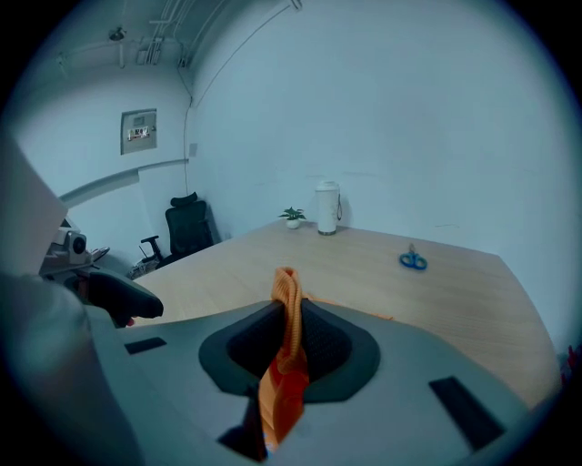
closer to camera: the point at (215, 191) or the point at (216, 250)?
The nearer one is the point at (216, 250).

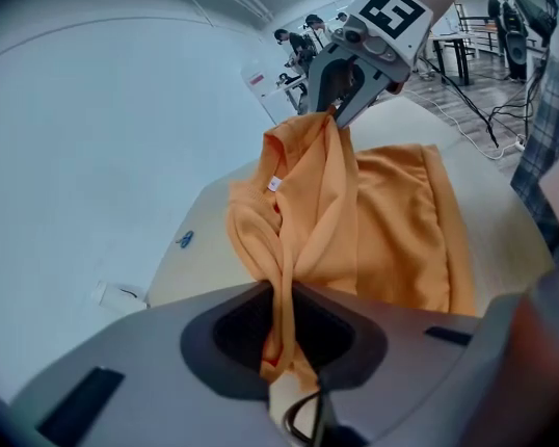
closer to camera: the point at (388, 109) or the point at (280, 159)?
The nearer one is the point at (280, 159).

